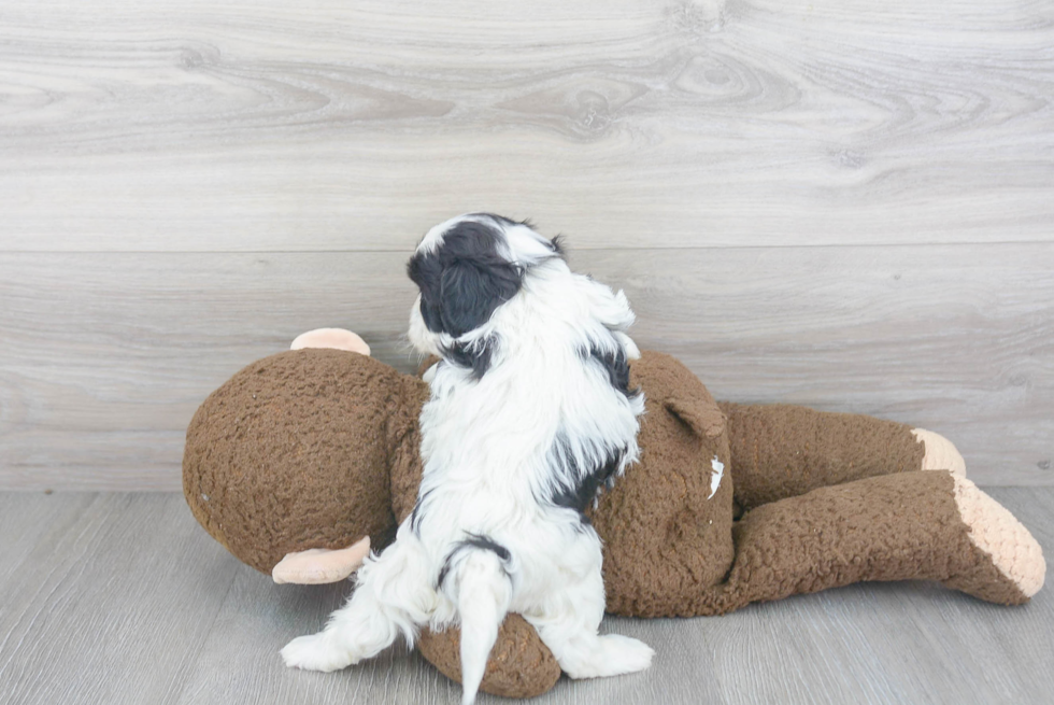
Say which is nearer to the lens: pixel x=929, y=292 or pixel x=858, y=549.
Of pixel x=929, y=292 and pixel x=858, y=549, the one in front from the camera's view is pixel x=858, y=549.
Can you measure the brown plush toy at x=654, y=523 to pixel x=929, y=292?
The real-world distance between the brown plush toy at x=654, y=523 and pixel x=929, y=292 is approximately 0.330 meters.
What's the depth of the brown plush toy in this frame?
Measured from the camera, the brown plush toy is 0.873 meters away.
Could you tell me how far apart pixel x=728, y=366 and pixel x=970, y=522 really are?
The straight-line distance between pixel x=728, y=366 and pixel x=970, y=522 is 0.246 meters.
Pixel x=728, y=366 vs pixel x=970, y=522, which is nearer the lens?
Of the two, pixel x=728, y=366 and pixel x=970, y=522, the one nearest the camera is pixel x=970, y=522.
